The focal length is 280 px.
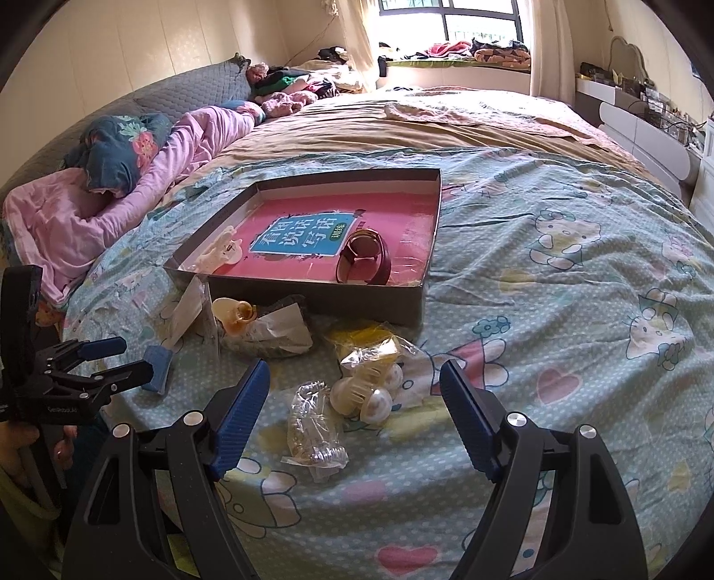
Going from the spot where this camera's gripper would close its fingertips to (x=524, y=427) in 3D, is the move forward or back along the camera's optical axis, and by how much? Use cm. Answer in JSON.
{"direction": "back", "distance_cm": 6.5}

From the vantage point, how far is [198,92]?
1250 mm

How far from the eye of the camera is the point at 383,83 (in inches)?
82.27

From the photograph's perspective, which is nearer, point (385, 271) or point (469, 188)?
point (385, 271)

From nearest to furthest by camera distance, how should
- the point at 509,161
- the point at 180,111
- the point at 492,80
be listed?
the point at 509,161, the point at 180,111, the point at 492,80

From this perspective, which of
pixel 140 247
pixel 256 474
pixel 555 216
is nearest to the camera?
pixel 256 474

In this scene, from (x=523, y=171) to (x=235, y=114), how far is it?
1.243 meters

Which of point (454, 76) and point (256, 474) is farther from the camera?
point (454, 76)

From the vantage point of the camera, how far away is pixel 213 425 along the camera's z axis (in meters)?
0.071

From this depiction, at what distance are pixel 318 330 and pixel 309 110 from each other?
143.6 centimetres

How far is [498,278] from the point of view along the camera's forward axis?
0.717 feet

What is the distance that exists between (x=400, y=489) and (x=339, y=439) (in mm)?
48

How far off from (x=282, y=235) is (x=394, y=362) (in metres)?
0.229

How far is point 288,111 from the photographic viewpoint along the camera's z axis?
126.1cm

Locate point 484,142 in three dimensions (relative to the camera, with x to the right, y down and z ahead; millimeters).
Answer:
(279, -324, 475)

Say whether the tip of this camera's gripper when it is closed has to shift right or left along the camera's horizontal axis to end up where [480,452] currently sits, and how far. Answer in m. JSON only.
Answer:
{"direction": "right", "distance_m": 0.038}

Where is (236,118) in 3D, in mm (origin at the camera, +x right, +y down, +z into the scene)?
(-553, -819, 1004)

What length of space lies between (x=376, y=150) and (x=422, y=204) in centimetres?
28.6

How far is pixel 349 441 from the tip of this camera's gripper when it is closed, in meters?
0.059

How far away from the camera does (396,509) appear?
110mm

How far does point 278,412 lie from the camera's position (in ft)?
0.568

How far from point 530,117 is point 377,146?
21.75 inches

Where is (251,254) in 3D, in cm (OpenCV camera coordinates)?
(-12.5, -4.7, 31.6)

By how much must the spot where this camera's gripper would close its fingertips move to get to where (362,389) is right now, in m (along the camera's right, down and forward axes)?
(0.003, 0.019, 0.021)

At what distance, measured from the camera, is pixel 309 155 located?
1.864 feet

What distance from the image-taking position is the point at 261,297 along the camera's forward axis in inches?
9.22

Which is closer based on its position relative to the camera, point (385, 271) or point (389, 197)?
point (385, 271)
